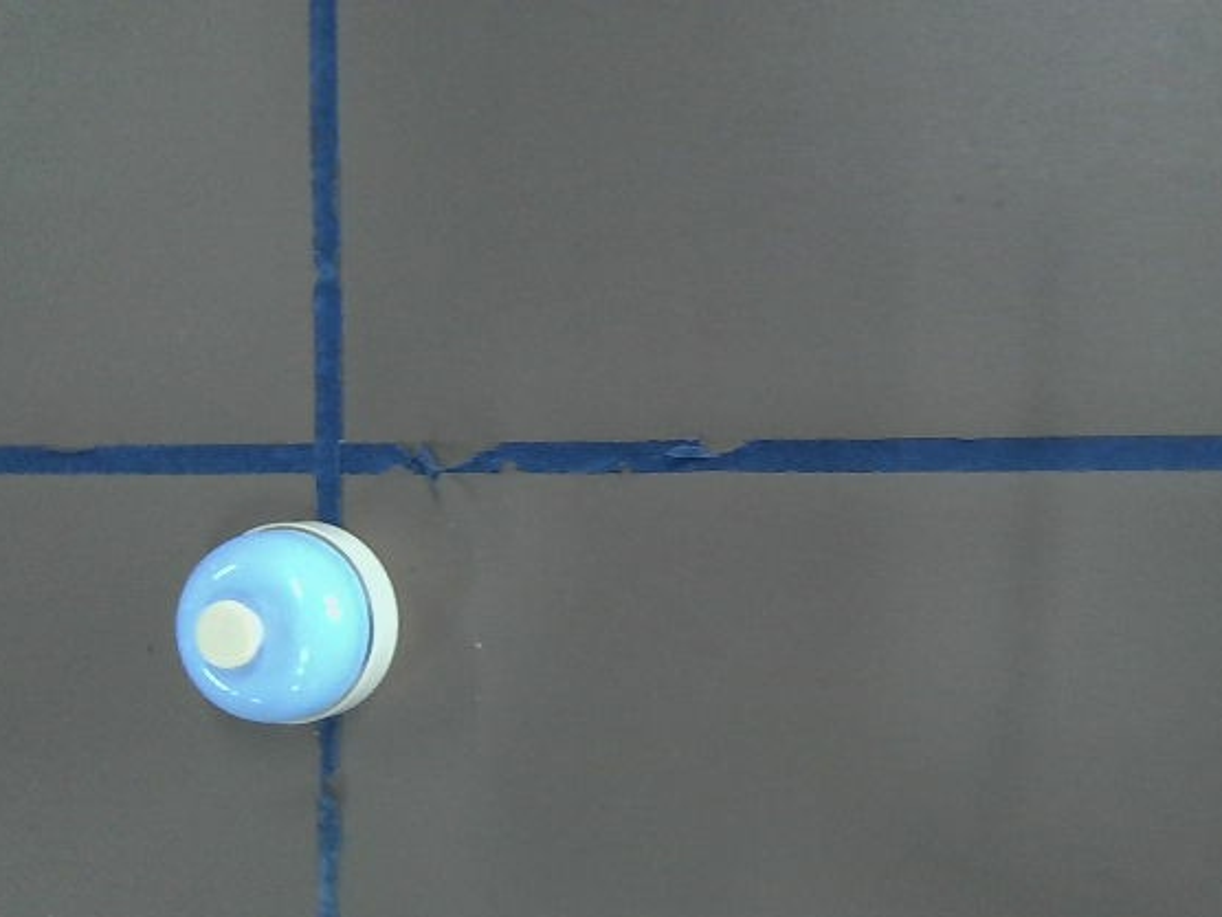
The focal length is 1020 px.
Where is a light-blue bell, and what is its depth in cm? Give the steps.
Position in the image: (289, 614)
Edge pixels: (286, 524), (286, 722)
Size in the image = 722 - 524 = 198 px
Real size ~ 6.0 cm
Distance = focal length * real size / size in the image = 1020 * 6.0 / 198 = 30.9 cm
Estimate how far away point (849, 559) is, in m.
0.308
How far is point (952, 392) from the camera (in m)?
0.302
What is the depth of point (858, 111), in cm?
30.6
